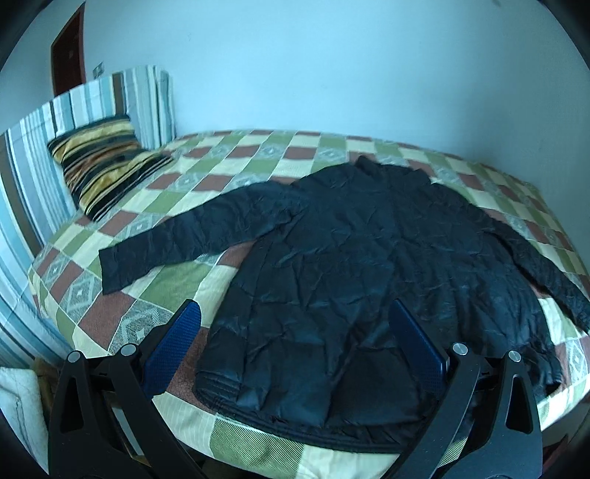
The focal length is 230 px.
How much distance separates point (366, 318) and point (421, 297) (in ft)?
0.279

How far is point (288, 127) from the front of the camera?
0.903 meters

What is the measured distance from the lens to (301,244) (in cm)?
34.5

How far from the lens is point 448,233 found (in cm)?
36.1

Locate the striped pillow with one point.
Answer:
[100,170]

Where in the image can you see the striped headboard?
(33,147)

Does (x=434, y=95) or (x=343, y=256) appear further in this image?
(x=434, y=95)

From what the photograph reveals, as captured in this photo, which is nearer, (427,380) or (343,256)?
(427,380)

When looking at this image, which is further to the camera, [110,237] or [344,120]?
[344,120]

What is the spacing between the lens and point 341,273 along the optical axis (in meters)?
0.296

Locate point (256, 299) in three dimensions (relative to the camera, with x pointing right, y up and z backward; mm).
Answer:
(-46, -73, -260)

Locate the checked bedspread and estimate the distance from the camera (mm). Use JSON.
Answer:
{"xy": [236, 155], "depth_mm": 712}

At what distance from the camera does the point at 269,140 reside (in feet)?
2.621

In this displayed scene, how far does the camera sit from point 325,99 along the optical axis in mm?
785

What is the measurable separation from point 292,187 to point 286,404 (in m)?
0.425

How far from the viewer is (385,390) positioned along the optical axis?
0.583 ft

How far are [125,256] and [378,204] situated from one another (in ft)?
1.661

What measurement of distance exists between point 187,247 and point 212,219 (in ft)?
0.267

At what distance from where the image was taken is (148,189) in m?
0.586

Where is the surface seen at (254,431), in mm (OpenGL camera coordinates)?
(-42, -201, -170)
